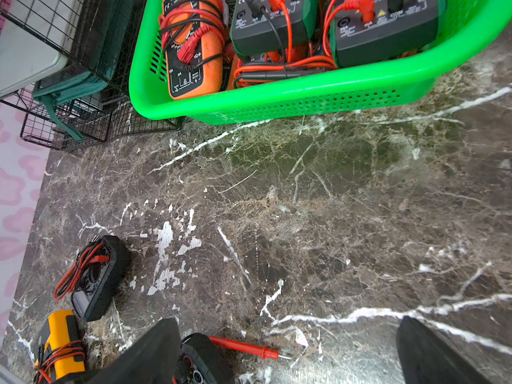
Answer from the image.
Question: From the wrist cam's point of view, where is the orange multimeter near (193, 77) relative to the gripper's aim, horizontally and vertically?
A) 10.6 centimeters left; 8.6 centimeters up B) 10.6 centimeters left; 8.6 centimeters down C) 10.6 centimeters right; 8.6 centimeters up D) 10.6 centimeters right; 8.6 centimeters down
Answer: A

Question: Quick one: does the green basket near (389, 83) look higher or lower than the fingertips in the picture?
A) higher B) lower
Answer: A

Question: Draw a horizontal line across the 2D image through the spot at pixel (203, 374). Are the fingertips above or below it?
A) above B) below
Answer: A

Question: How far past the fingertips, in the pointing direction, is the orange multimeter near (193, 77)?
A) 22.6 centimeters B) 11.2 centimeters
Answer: A

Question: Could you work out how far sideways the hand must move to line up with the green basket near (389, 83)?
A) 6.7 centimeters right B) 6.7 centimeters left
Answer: A

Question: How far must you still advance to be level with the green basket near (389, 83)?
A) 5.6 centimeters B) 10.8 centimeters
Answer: B

